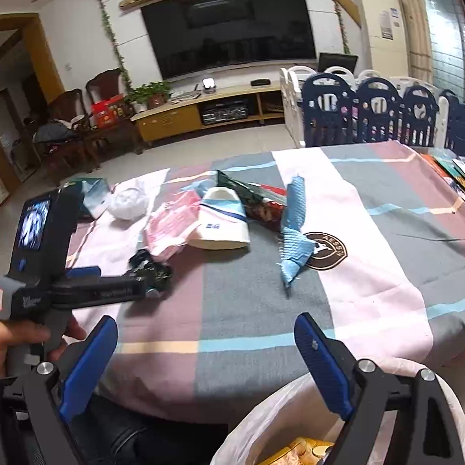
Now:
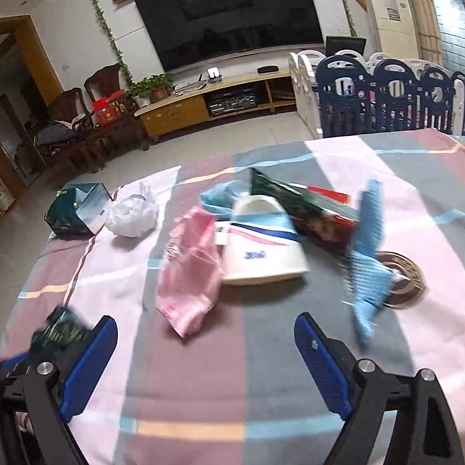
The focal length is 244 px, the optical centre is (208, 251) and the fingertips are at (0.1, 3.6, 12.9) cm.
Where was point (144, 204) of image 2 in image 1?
[139, 195]
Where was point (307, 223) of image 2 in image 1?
[254, 209]
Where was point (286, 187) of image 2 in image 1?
[240, 183]
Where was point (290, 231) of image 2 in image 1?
[241, 214]
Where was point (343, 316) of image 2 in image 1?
[276, 272]
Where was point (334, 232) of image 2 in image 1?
[271, 214]
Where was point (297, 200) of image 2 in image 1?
[247, 192]
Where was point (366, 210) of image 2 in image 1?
[292, 197]
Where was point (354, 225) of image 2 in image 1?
[282, 208]
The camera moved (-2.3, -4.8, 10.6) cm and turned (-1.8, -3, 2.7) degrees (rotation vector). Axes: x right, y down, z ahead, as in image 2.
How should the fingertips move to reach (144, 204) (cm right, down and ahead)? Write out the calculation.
Same point in image 1: (139, 195)
Lens distortion: too large to triangulate
Estimated depth ≈ 35.6 cm
Right of the camera ≈ -9.6 cm
Down from the camera ≈ -7.1 cm
From the fingertips = (right, down, depth) − fingertips = (-9.6, -7.1, 35.6) − (0.1, 3.6, 12.9) = (-9.7, -10.7, 22.7) cm
If I closed now, would that point be between the fingertips? no
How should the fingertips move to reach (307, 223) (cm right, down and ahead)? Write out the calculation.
Same point in image 1: (254, 209)
Lens distortion: too large to triangulate
Estimated depth ≈ 24.8 cm
Right of the camera ≈ 10.8 cm
Down from the camera ≈ -3.0 cm
From the fingertips = (right, down, depth) − fingertips = (10.8, -3.0, 24.8) − (0.1, 3.6, 12.9) = (10.7, -6.6, 11.9) cm
If I closed now, would that point be between the fingertips? no
